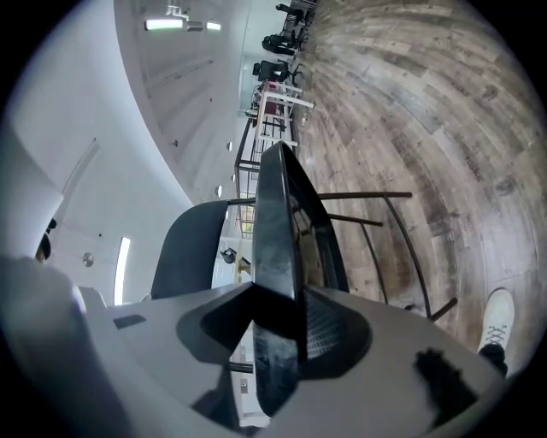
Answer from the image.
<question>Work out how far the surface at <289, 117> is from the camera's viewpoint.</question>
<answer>2.668 meters</answer>
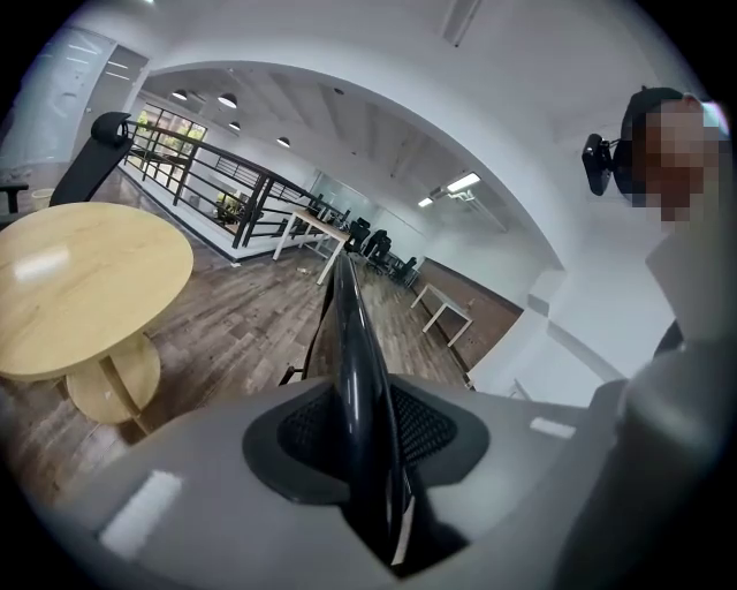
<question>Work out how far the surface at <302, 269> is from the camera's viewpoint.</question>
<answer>2.393 meters</answer>
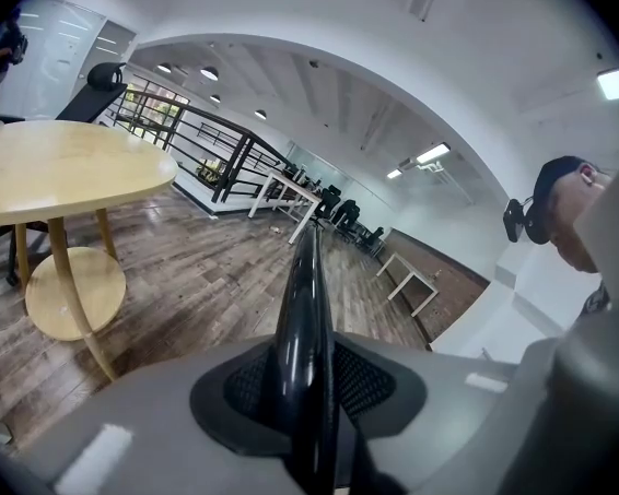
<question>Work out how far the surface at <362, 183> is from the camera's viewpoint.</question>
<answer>5.787 meters</answer>
